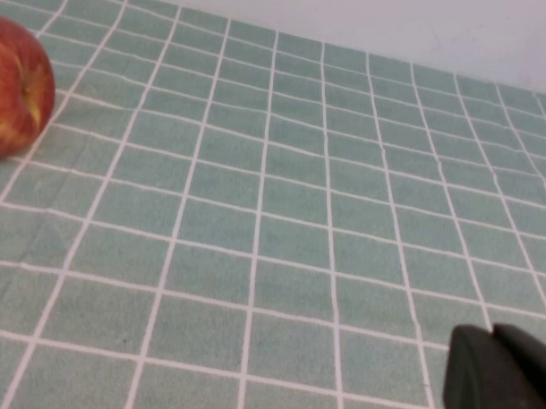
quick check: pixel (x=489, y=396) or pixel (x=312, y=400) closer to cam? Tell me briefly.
Pixel (x=489, y=396) is nearer the lens.
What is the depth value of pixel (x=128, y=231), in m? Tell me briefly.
The depth is 0.324 m.
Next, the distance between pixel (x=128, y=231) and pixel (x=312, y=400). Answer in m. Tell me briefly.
Looks like 0.144 m.
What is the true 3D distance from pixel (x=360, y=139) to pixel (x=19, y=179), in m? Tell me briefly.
Somewhere around 0.266 m.
